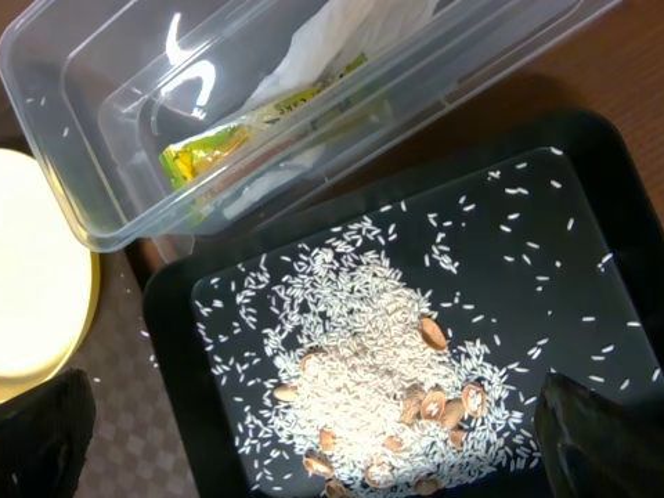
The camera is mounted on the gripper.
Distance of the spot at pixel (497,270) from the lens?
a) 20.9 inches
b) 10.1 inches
b
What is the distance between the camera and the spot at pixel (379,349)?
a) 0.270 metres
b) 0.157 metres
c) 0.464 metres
a
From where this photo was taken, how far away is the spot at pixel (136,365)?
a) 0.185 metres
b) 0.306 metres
b
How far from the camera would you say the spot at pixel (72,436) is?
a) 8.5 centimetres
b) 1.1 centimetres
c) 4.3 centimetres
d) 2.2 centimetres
a
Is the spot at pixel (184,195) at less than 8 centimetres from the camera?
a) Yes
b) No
b
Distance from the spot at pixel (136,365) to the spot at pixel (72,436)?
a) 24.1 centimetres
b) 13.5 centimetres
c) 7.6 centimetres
a
